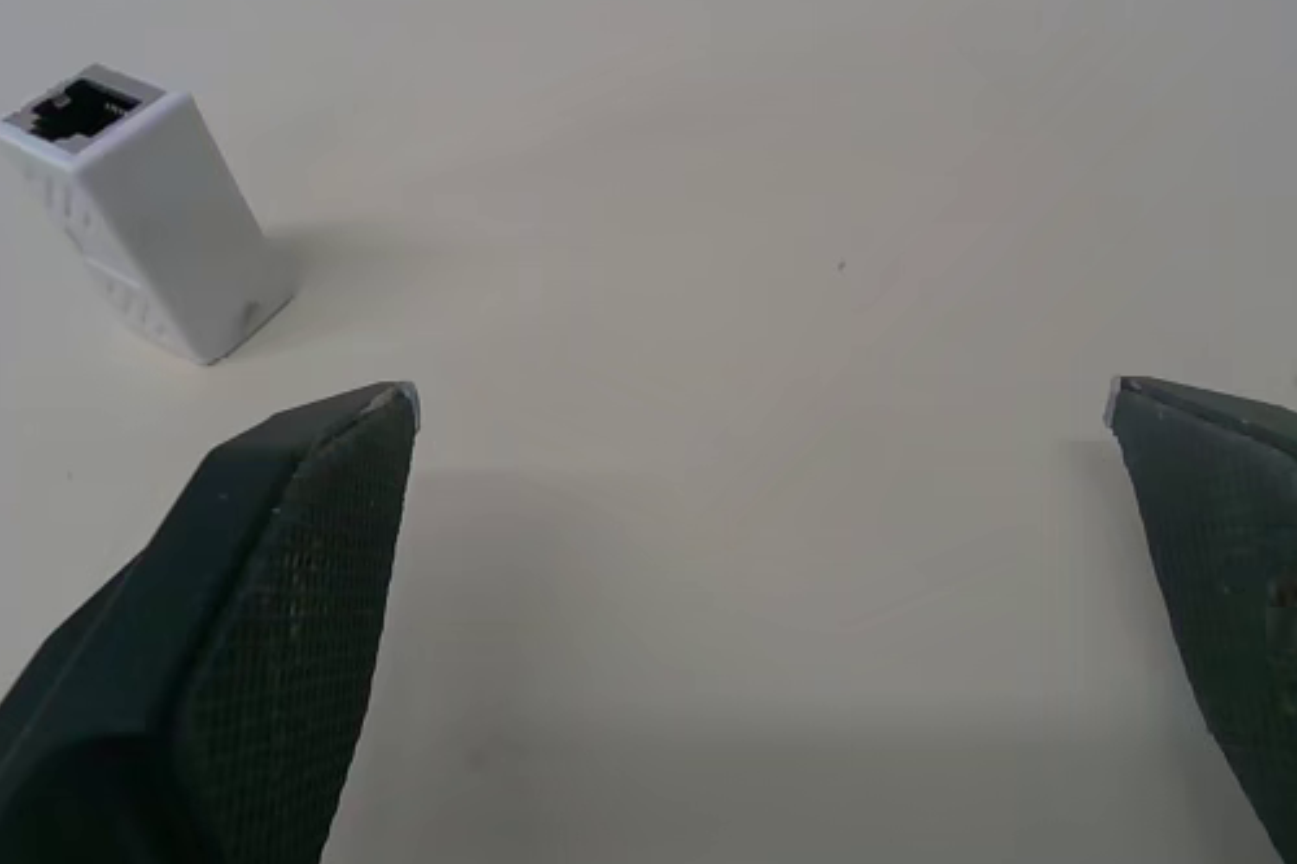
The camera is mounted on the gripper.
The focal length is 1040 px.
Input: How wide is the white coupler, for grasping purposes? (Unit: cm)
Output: approximately 2.2 centimeters
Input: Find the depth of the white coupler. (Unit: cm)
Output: approximately 12.4 centimeters
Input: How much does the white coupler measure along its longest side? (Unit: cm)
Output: approximately 3.9 centimeters
